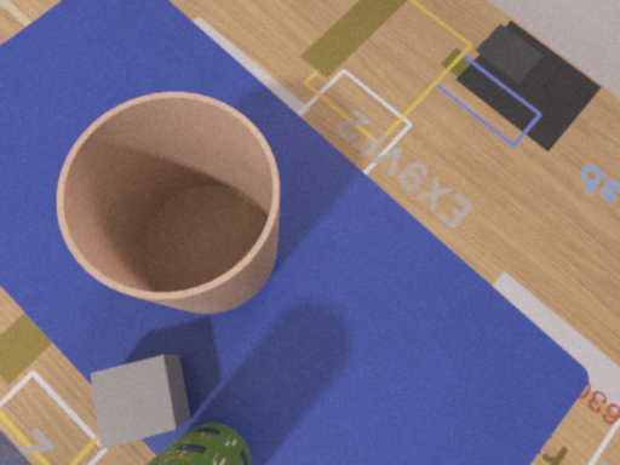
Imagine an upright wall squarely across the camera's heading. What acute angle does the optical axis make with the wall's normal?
75°

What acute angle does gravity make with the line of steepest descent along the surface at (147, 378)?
90°

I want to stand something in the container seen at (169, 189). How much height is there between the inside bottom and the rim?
12 cm

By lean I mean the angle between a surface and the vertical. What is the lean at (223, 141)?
2°

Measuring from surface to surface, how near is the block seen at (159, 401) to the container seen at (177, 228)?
3 cm

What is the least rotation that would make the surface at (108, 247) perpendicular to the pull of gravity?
88°

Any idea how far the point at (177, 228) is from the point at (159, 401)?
12 cm

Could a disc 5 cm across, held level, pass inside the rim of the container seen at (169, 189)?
yes

